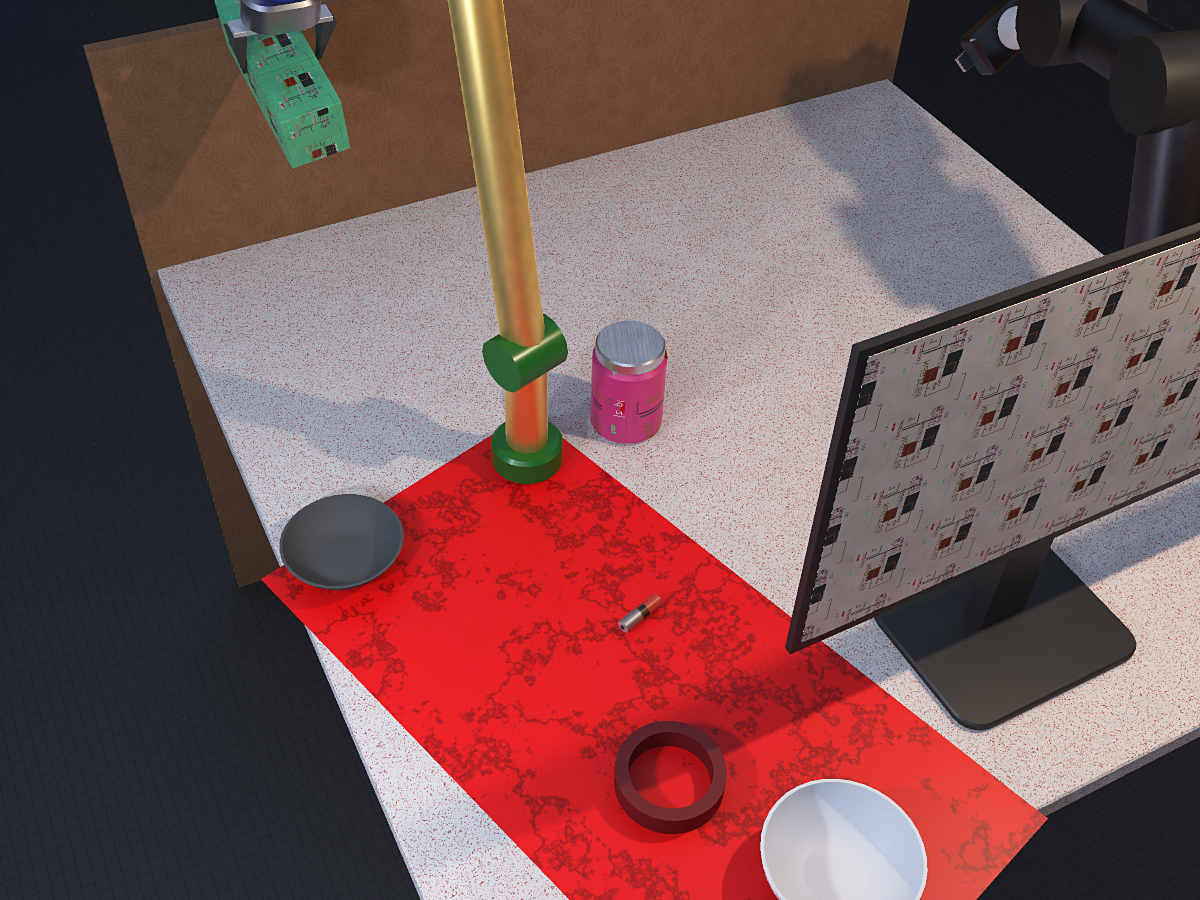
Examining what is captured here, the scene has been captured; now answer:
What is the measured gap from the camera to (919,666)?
4.094ft

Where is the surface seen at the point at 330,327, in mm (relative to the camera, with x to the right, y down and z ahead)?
(-331, -150, 1584)

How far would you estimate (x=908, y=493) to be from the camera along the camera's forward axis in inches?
39.51

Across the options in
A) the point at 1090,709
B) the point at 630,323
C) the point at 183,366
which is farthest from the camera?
the point at 183,366

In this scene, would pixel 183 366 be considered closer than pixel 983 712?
No

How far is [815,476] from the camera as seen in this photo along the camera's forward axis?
4.698 feet

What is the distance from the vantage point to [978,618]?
4.181 feet

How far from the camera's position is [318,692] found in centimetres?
198.7

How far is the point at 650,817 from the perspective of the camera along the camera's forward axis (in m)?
1.117

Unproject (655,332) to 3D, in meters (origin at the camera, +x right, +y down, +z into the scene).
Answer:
(0.061, -0.128, 1.408)

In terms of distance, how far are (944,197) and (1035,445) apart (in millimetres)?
845

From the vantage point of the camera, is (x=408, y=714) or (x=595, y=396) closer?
(x=408, y=714)

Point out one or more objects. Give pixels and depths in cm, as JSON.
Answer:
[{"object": "jar", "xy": [628, 382], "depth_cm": 138.3}, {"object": "monitor", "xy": [1005, 474], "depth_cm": 106.0}]

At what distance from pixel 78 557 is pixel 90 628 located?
0.156m

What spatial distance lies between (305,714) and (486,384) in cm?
72.1

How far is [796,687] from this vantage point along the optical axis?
1.239 meters

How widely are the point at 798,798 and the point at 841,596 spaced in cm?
19.0

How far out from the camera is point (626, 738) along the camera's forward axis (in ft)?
3.832
